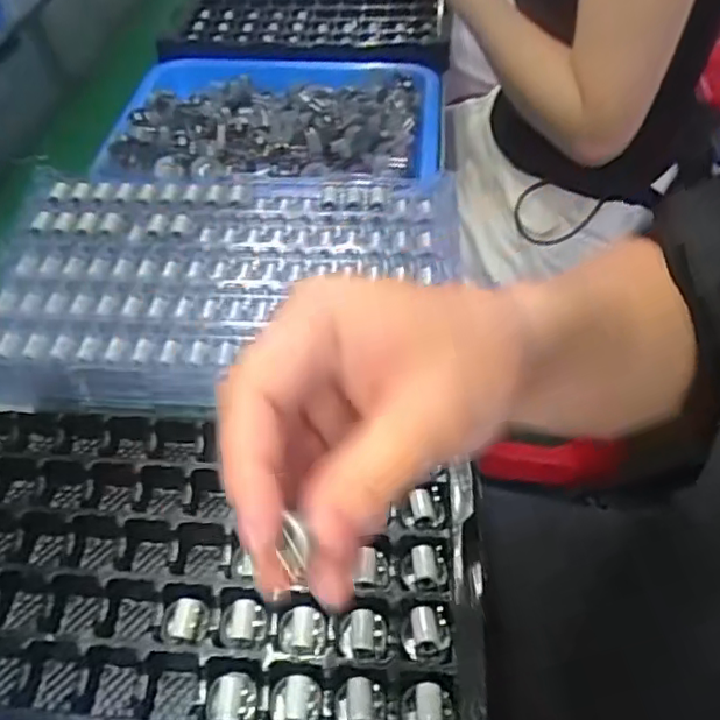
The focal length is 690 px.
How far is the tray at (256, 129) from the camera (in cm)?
70.4
